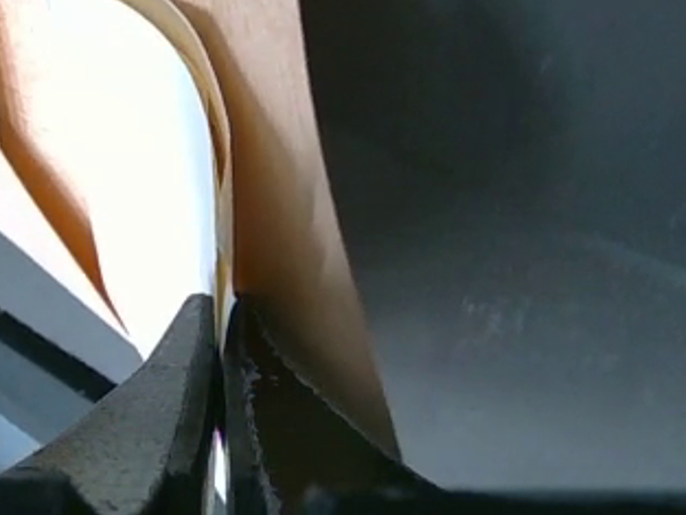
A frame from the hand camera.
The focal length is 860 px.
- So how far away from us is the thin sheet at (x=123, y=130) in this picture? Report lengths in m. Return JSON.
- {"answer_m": 0.157}
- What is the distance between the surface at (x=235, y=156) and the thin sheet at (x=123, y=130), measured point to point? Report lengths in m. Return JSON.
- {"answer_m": 0.033}
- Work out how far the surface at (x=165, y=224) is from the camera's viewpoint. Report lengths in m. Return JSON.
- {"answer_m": 0.168}
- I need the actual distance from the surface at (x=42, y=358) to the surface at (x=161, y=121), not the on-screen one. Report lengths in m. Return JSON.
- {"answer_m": 0.226}
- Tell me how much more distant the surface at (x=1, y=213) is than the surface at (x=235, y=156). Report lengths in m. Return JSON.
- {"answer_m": 0.083}
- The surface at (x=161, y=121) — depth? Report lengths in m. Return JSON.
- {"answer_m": 0.145}
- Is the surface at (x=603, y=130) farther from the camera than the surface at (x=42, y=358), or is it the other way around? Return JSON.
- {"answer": "surface at (x=42, y=358)"}
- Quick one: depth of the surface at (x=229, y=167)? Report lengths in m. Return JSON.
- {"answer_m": 0.135}
